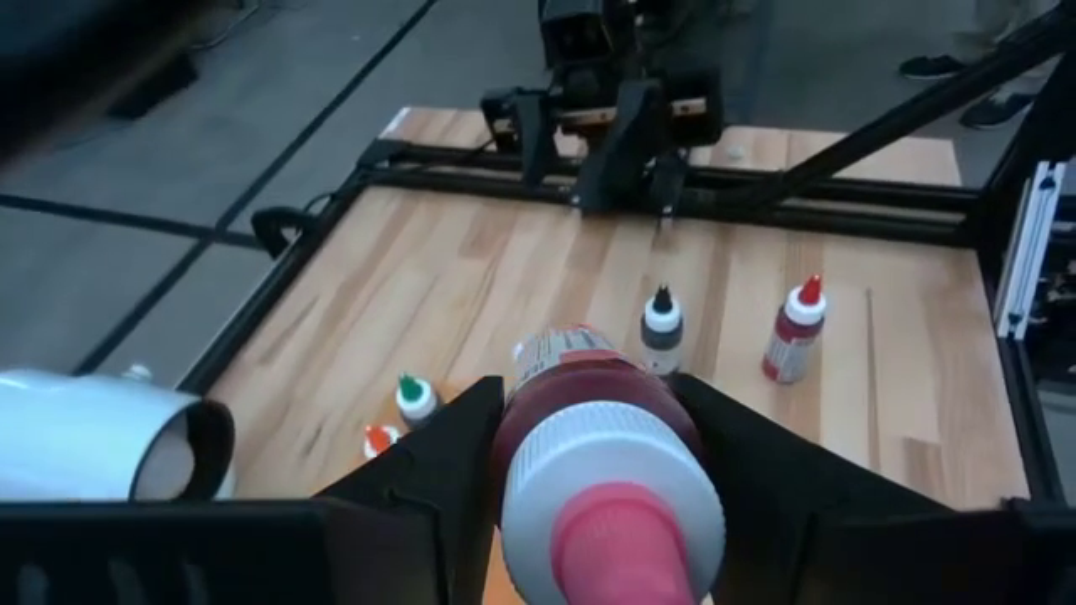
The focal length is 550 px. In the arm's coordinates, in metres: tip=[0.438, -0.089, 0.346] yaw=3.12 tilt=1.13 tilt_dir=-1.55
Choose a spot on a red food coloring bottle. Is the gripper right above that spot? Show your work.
Red food coloring bottle: at (592, 441)
Spot straight below the gripper: (592, 402)
Offset right in the picture: about 0.000 m
Offset up in the picture: about -0.028 m
Picture right, in the arm's axes = (cos(yaw), sin(yaw)) = (cos(3.12), sin(3.12)) = (-1.000, 0.022)
Picture up, in the arm's axes = (-sin(yaw), cos(yaw)) = (-0.022, -1.000)
Move = offset right * picture right + offset up * picture up = 0.000 * (-1.000, 0.022) + (-0.028) * (-0.022, -1.000) = (0.001, 0.028) m
Target = tip + move = (0.438, -0.089) + (0.001, 0.028) = (0.439, -0.061) m
Distance to move = sqrt(0.001^2 + 0.028^2) = 0.028 m
Lined up (within 0.02 m)? 0.028 >= 0.02, so no
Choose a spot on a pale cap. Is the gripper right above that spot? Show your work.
Pale cap: at (609, 506)
Spot straight below the gripper: (592, 402)
Offset right in the picture: about 0.001 m
Offset up in the picture: about -0.036 m
Picture right, in the arm's axes = (cos(yaw), sin(yaw)) = (cos(3.12), sin(3.12)) = (-1.000, 0.022)
Picture up, in the arm's axes = (-sin(yaw), cos(yaw)) = (-0.022, -1.000)
Move = offset right * picture right + offset up * picture up = 0.001 * (-1.000, 0.022) + (-0.036) * (-0.022, -1.000) = (0.000, 0.036) m
Target = tip + move = (0.438, -0.089) + (0.000, 0.036) = (0.438, -0.053) m
Distance to move = sqrt(0.000^2 + 0.036^2) = 0.036 m
Lined up (within 0.02 m)? 0.036 >= 0.02, so no
